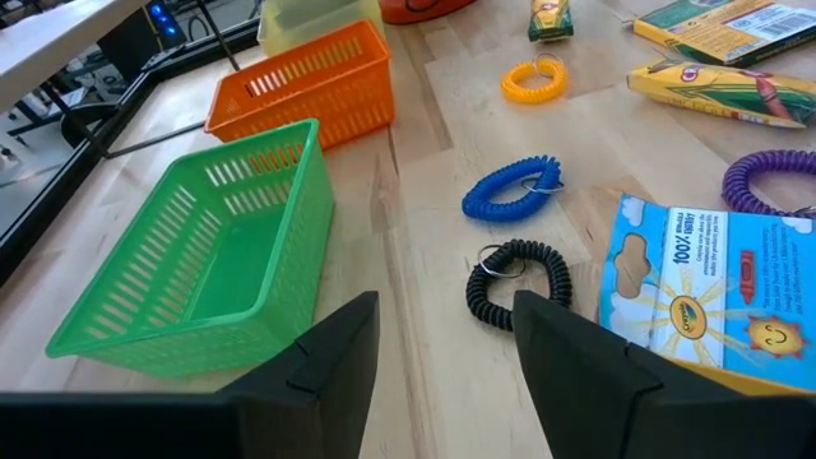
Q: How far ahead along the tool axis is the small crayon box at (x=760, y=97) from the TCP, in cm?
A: 13.0 cm.
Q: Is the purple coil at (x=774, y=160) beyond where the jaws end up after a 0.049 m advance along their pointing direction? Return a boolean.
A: True
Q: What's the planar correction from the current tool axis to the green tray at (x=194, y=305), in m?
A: Left: 0.147 m / down: 0.075 m.
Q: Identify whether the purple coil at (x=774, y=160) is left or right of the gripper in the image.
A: Right.
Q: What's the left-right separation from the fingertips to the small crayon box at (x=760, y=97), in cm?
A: Right: 17.3 cm.
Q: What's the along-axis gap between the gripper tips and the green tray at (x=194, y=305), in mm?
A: 129 mm.
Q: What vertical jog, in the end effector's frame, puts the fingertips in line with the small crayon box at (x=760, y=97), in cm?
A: Up: 4.9 cm.
